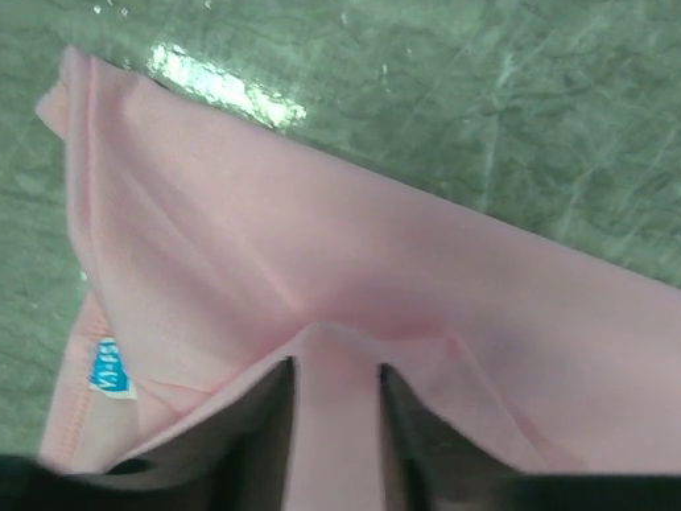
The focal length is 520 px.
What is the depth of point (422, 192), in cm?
18.2
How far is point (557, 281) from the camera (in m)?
0.19
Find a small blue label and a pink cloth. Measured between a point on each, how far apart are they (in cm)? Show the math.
Small blue label: pixel (108, 376), depth ≈ 19.4 cm
Pink cloth: pixel (236, 250), depth ≈ 18.5 cm
Gap across the image ≈ 6.9 cm
Depth gap = 19.4 - 18.5 = 0.9 cm
Distance = sqrt(gap across the image^2 + depth gap^2) = sqrt(6.9^2 + 0.9^2) = 7.0 cm
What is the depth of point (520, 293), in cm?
19.4
